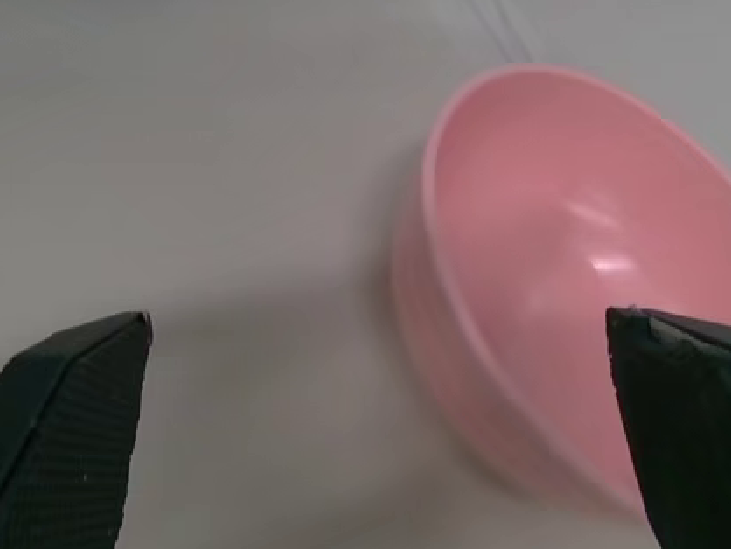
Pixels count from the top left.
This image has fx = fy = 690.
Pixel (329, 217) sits 224 mm from the camera.
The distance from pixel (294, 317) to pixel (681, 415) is 132 mm.
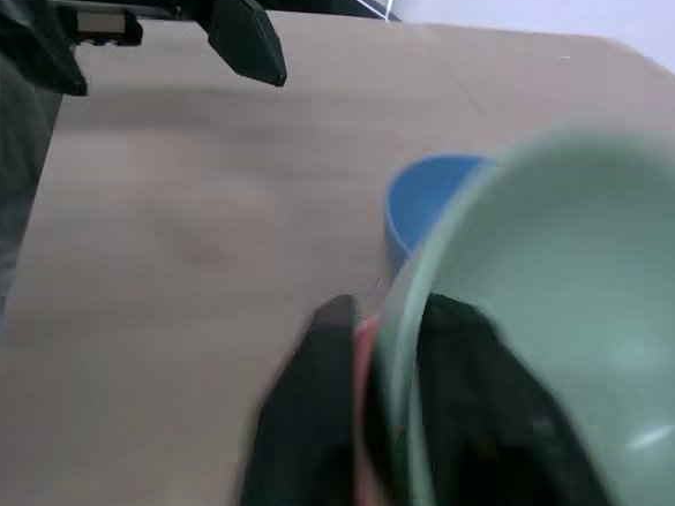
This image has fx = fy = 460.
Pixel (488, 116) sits 482 mm from the camera.
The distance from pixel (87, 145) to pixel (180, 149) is 68 mm.
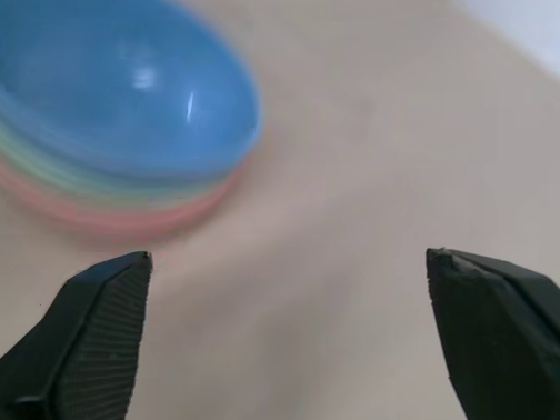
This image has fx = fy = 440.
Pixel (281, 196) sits 283 mm from the camera.
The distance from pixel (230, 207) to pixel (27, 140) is 122 mm.
